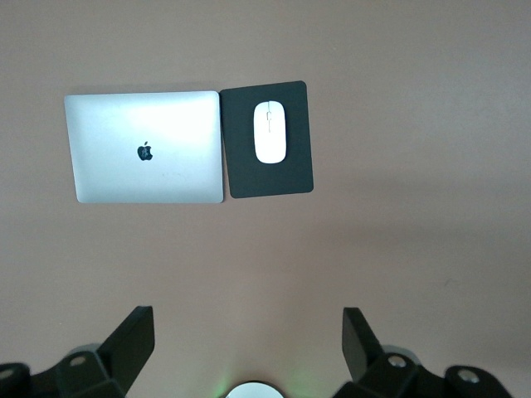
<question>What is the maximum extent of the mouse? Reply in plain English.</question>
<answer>Maybe 0.116 m.</answer>
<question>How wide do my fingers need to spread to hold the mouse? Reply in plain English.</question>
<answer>Roughly 0.059 m.</answer>
